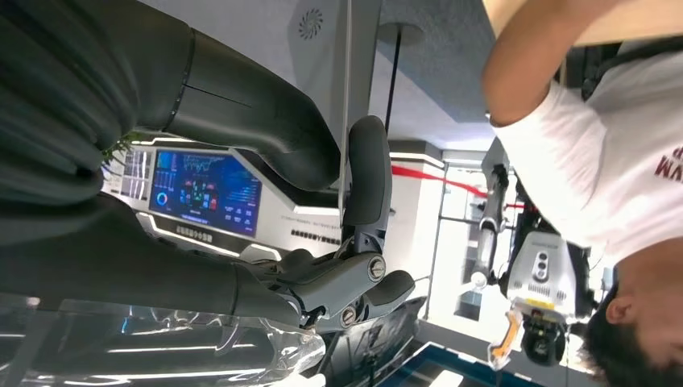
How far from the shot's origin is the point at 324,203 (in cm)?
90.4

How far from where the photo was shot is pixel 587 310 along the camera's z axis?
5.186 ft

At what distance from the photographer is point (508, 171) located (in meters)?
1.94
